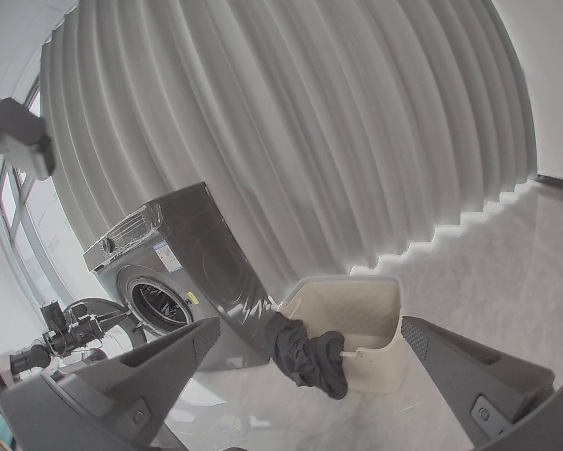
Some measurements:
### Is the point at (256, 331) farther from the camera than the basket seen at (358, 308), or is it the other way around? Answer in a sentence.
Measured from the camera, the farther of the point at (256, 331) and the basket seen at (358, 308) is the point at (256, 331).

### Of the point at (205, 142) and the point at (158, 190), which sits deeper in the scene? Answer in a sentence.
Seen from the camera, of the point at (205, 142) and the point at (158, 190) the further one is the point at (158, 190).

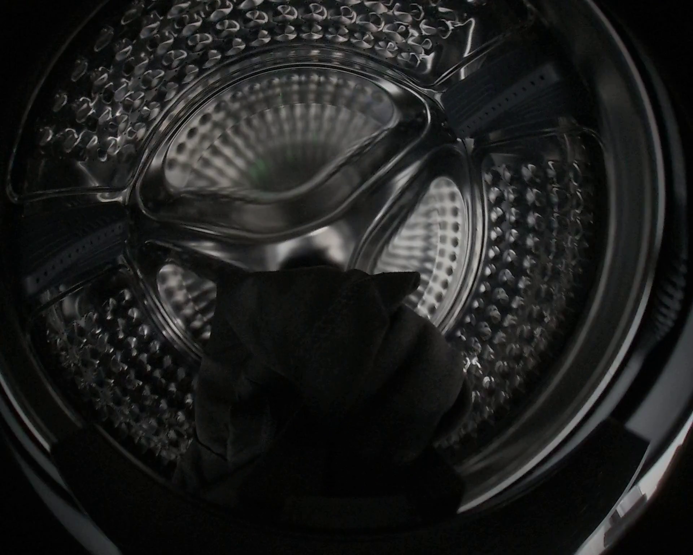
### Is the point at (454, 155) farther from the camera than the point at (287, 226), or is it the other way around? Answer in a sentence.
Measured from the camera, the farther of the point at (454, 155) and the point at (287, 226) is the point at (454, 155).

